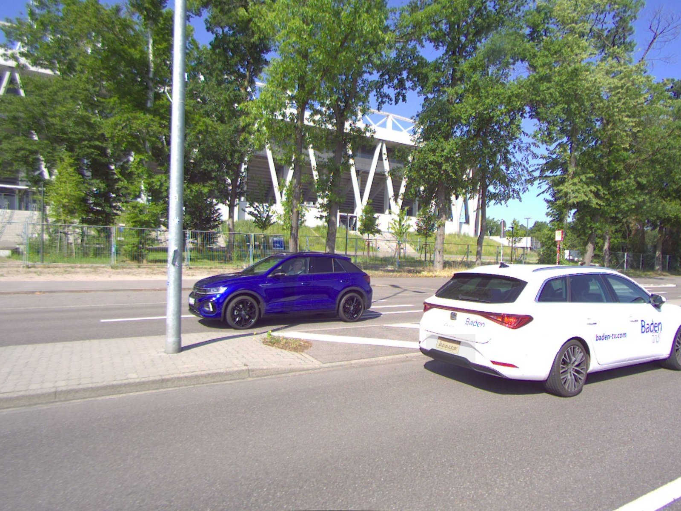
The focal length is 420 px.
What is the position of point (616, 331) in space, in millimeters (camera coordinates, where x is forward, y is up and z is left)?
(5206, -908, -3420)

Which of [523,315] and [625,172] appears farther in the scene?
[625,172]

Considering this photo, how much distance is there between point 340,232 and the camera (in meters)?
68.5

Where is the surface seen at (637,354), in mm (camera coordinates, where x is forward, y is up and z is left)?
(5633, -1275, -3980)

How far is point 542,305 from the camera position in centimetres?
461

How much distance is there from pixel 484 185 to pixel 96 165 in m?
29.0

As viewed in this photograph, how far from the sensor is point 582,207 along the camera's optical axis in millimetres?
37099

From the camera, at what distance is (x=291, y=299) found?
8.97 meters

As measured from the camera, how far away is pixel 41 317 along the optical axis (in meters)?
9.17

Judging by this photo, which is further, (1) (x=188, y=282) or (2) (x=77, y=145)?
(2) (x=77, y=145)

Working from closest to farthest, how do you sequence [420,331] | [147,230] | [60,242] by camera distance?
1. [420,331]
2. [147,230]
3. [60,242]

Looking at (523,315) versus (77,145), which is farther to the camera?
(77,145)

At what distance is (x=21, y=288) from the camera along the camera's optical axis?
12.9m

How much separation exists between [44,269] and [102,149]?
55.4 feet

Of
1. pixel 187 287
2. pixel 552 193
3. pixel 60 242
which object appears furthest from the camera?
pixel 552 193

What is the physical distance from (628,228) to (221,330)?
62.6 meters

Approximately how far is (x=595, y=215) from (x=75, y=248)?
40068 millimetres

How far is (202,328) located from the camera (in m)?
8.03

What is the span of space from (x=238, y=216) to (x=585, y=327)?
6614 centimetres

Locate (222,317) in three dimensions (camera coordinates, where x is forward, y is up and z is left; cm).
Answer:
(962, -137, 272)

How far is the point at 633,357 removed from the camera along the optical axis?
5.50 meters

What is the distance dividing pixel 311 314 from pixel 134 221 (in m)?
18.3

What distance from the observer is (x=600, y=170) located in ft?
110
